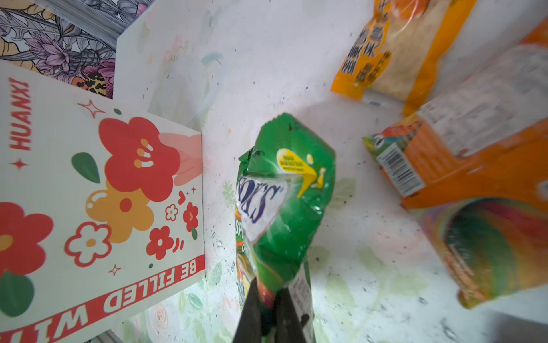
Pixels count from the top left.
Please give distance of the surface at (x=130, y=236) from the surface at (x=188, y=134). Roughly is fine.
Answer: 147 mm.
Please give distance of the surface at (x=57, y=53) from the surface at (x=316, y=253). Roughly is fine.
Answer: 731 mm.
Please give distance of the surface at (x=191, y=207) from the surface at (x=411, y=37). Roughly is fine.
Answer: 287 mm.
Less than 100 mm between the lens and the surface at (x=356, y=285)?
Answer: No.
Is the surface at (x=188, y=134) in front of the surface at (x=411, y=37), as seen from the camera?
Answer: No.
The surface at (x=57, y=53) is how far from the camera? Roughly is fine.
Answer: 475 mm.
